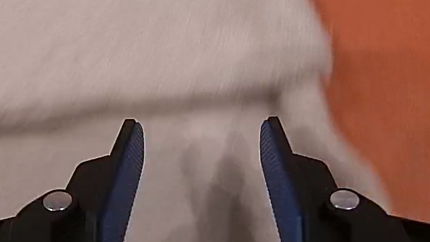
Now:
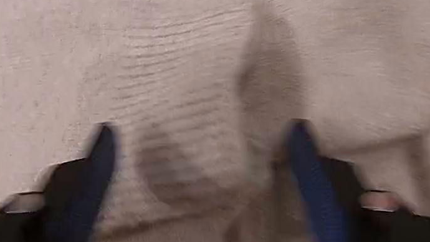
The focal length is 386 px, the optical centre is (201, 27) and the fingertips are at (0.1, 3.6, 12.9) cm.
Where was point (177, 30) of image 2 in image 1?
[79, 9]
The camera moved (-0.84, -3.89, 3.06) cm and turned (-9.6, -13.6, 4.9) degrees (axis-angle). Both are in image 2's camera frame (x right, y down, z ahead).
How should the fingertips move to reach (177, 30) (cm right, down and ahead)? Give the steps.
Match in image 1: (79, 9)
Lens distortion: small
With the camera's turn undone = (79, 9) rotated by (9.6, 13.6, -4.9) degrees = (169, -48)
Disparity in y = -48 - 30 = -78 px
Pixels from centre = -48 - 27 = -75 px
Depth = (focal length * move down - pixels from centre * move ahead) / disparity = (386 * (-3.89) - (-75) * 3.06) / (-78) = (-1501.54 - (-229.5)) / (-78) = -1272.04 / (-78) = 16.3 cm
Right of the camera = (x - centre x) * depth / focal length = (177 - 201) * 16.3 / 386 = -1.0 cm
Down from the camera = (y - centre y) * depth / focal length = (30 - 27) * 16.3 / 386 = 0.1 cm
Offset = (right, down, depth) - fingertips = (-1.0, 0.1, 16.3) - (0.1, 3.6, 12.9) = (-1.1, -3.5, 3.4) cm
Would closing now pinch that exact spot? no
